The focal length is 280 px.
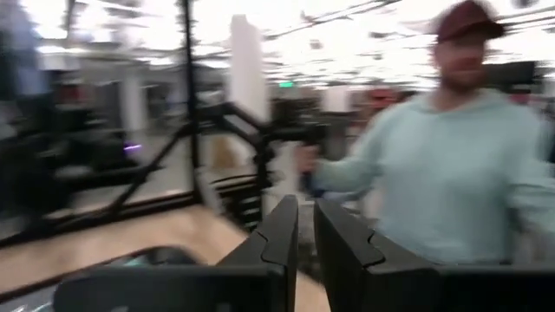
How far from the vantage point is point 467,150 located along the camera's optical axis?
55.9 cm

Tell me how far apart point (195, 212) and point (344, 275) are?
2.185 feet

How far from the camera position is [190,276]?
35 mm

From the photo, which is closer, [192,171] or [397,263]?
[397,263]

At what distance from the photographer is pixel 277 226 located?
3.04 inches

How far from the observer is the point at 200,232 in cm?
59.3

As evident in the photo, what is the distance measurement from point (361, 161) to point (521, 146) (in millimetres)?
327

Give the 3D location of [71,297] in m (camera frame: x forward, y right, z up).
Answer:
(0.036, -0.027, -0.018)

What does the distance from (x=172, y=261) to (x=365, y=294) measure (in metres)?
0.498

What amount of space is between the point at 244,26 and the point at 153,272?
9.681ft

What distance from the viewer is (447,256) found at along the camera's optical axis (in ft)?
1.903

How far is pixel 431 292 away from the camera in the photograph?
40 mm

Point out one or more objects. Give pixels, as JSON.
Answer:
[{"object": "pale hoodie", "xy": [451, 165]}]

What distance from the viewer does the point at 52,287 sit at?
1.375 feet

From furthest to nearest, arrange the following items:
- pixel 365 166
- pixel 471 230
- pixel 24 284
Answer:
pixel 365 166, pixel 471 230, pixel 24 284

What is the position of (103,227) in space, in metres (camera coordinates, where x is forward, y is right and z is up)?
(0.605, -0.383, -0.150)

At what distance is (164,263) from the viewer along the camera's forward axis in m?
0.481

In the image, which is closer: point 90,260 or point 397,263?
point 397,263
